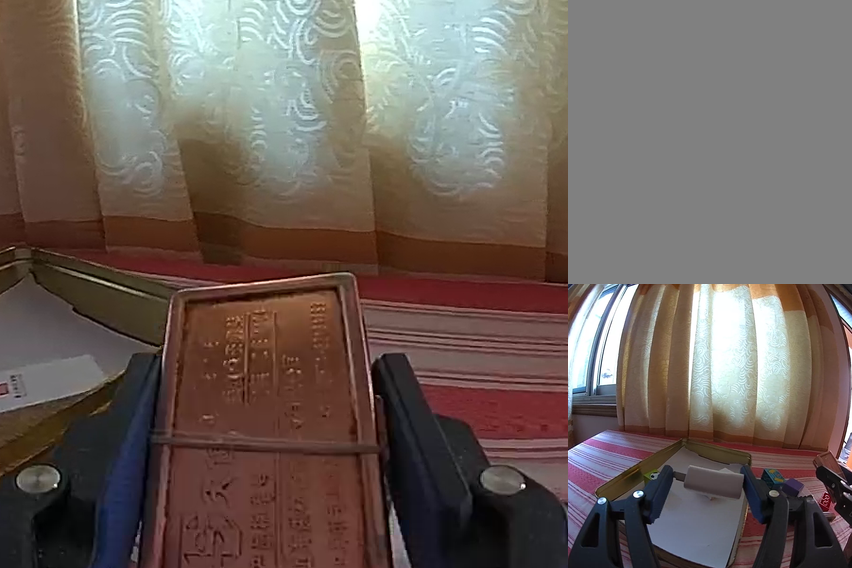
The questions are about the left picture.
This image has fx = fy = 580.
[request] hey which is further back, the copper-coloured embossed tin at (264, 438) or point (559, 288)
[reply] Point (559, 288)
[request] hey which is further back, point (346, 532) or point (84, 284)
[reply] Point (84, 284)
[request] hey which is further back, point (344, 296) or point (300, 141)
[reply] Point (300, 141)
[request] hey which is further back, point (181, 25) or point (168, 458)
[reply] Point (181, 25)
